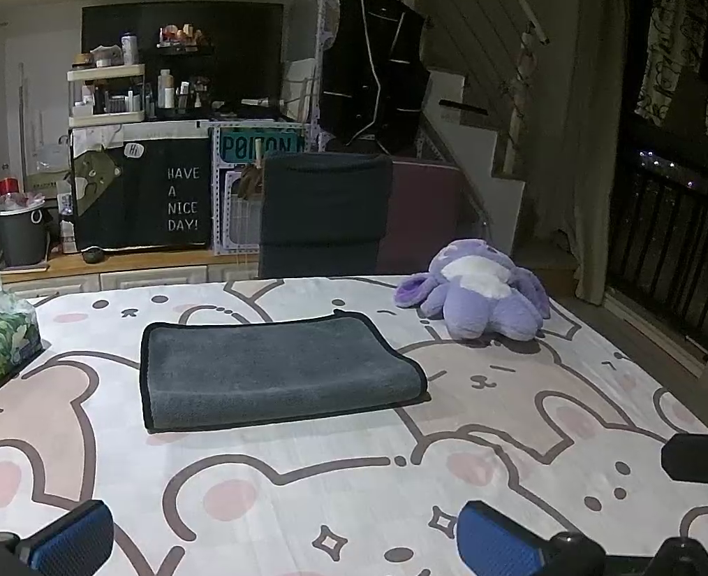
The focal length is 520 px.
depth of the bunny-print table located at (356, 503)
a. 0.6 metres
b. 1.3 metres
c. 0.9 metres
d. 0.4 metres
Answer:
d.
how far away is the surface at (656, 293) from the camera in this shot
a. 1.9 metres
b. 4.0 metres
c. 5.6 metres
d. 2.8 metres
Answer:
d.
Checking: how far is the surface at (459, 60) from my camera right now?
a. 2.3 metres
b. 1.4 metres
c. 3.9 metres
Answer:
a.
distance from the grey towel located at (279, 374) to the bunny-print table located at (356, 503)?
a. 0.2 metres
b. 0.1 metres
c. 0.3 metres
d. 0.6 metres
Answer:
a.
